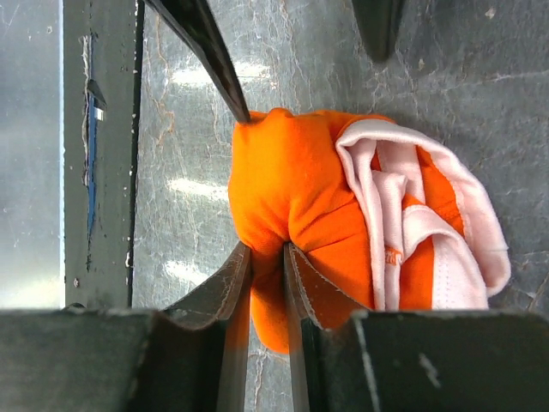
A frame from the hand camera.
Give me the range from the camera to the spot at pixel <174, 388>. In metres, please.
0.047 m.

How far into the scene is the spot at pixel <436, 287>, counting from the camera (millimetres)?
117 mm.

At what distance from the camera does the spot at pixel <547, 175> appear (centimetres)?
11.2 cm.

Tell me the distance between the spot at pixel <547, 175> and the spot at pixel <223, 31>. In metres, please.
0.173 m.

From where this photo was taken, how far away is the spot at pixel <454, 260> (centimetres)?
11.3 cm.

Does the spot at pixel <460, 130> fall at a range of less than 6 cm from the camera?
No.

